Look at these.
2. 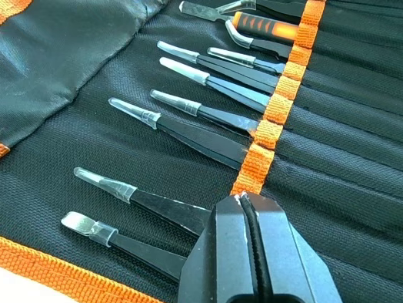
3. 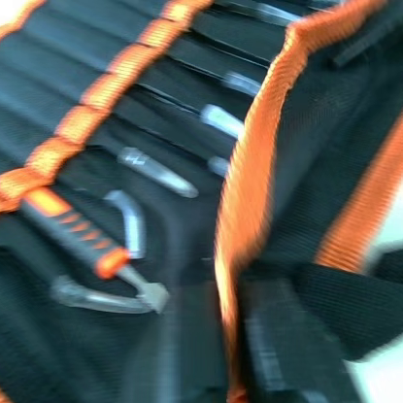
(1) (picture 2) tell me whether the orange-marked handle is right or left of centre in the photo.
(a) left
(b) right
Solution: (b)
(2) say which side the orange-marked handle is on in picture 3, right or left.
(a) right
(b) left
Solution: (b)
